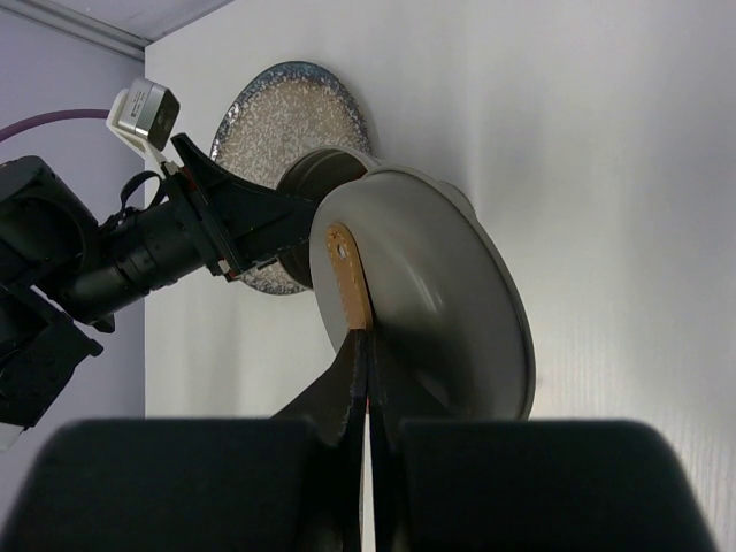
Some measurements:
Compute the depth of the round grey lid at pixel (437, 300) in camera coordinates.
Around 12 cm.

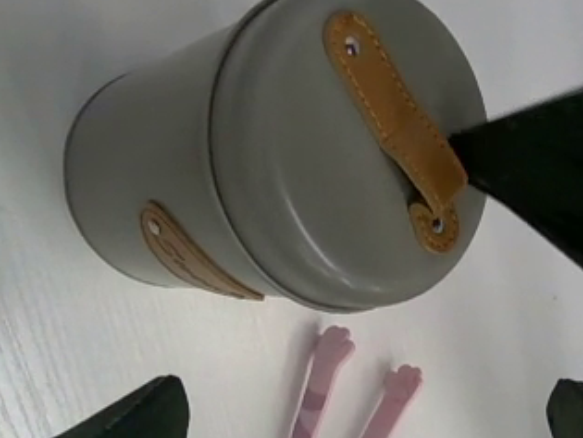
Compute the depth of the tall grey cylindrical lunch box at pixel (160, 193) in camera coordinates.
Around 25 cm.

